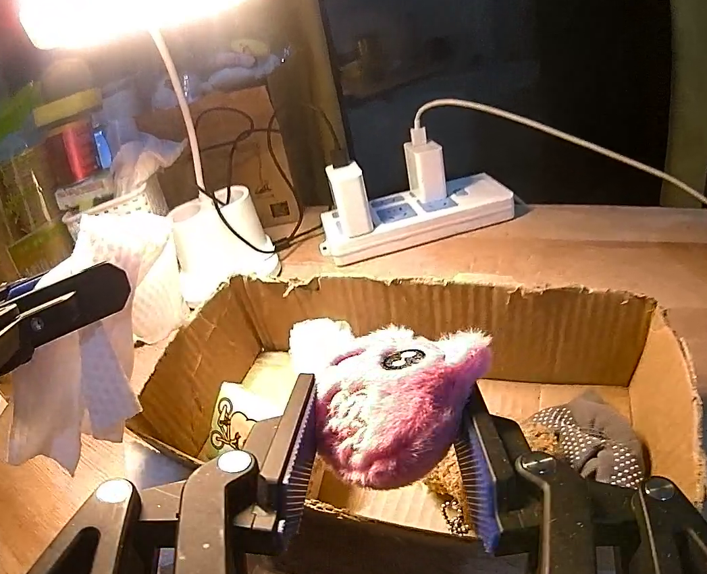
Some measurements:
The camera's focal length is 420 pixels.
I want the depth gap: how far behind the grey dotted glove @ (593, 434) is the open cardboard box @ (458, 306)? In m, please.
Around 0.051 m.
Now determine: the spot at (569, 92) or the green-printed packet @ (236, 421), which is farther from the camera?
The spot at (569, 92).
Can you tell how far the cloth @ (80, 394) is from the camera? In m, please.
Around 0.128 m.
What's the range from the camera to the spot at (233, 321)? In m, please.
Around 0.271 m.
What's the range from the camera to the spot at (496, 250)? In m, please.
Around 0.356 m.
From the viewpoint of this shot, is the spot at (280, 473) under 0.037 m away? (Y/N)
N.
